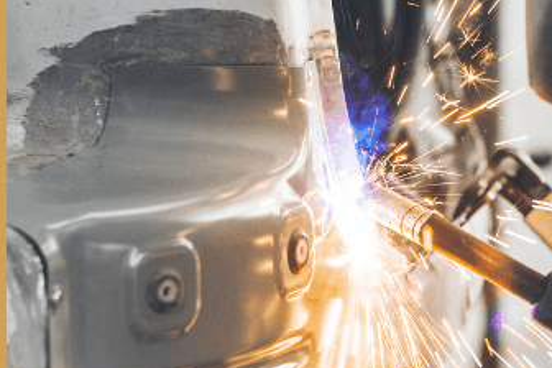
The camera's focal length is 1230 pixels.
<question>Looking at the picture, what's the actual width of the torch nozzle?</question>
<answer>~1.6 centimetres</answer>
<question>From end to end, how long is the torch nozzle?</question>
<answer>~10.3 centimetres</answer>
